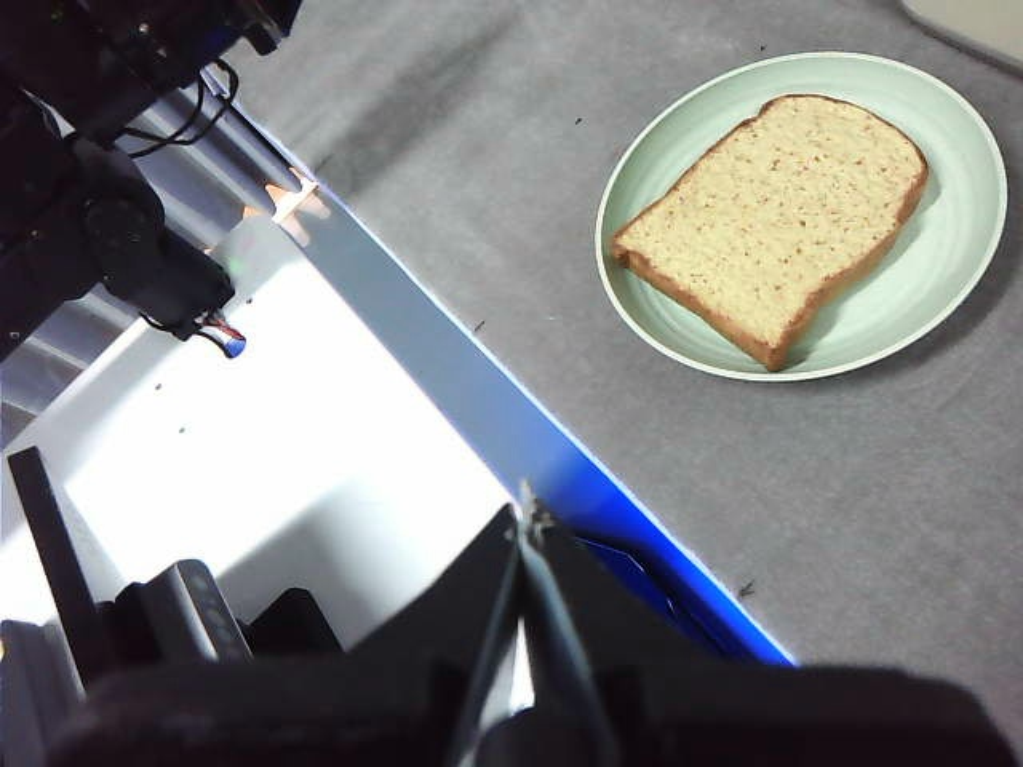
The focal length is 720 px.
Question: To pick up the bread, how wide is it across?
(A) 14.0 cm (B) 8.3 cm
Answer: (A)

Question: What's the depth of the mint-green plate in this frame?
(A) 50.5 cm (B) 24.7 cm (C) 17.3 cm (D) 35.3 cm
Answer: (D)

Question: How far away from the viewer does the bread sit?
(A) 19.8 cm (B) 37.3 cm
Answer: (B)

